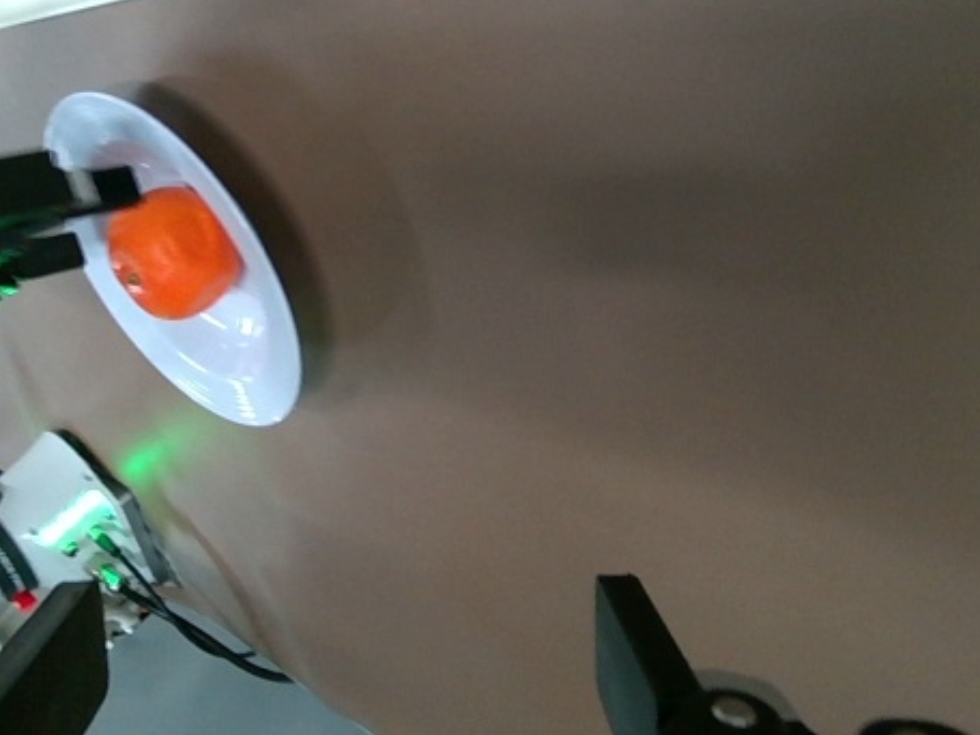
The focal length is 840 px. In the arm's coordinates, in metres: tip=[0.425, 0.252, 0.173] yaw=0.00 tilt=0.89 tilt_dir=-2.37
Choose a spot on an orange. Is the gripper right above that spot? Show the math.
Orange: pixel (175, 258)
Where the gripper would land: (733, 206)
Error right in the image ≈ -0.256 m
Error up in the image ≈ -0.118 m
Image right, in the arm's axes = (cos(yaw), sin(yaw)) = (cos(0.00), sin(0.00)) = (1.000, 0.000)
Image up, in the arm's axes = (-sin(yaw), cos(yaw)) = (0.000, 1.000)
Move = error right × image right + error up × image up = -0.256 × (1.000, 0.000) + (-0.118) × (0.000, 1.000) = (-0.256, -0.118) m
New position = tip + move = (0.425, 0.252) + (-0.256, -0.118) = (0.169, 0.134) m
Distance to move = √((-0.256)² + (-0.118)²) = 0.282 m
Lined up (within 0.02 m)? 0.282 ≥ 0.02, so no
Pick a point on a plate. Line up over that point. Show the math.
Plate: pixel (233, 355)
Where the gripper would land: (733, 206)
Error right in the image ≈ -0.258 m
Error up in the image ≈ -0.209 m
Image right, in the arm's axes = (cos(yaw), sin(yaw)) = (cos(0.00), sin(0.00)) = (1.000, 0.000)
Image up, in the arm's axes = (-sin(yaw), cos(yaw)) = (0.000, 1.000)
Move = error right × image right + error up × image up = -0.258 × (1.000, 0.000) + (-0.209) × (0.000, 1.000) = (-0.258, -0.209) m
New position = tip + move = (0.425, 0.252) + (-0.258, -0.209) = (0.167, 0.043) m
Distance to move = √((-0.258)² + (-0.209)²) = 0.332 m
Lined up before the move (within 0.02 m)? 0.332 ≥ 0.02, so no
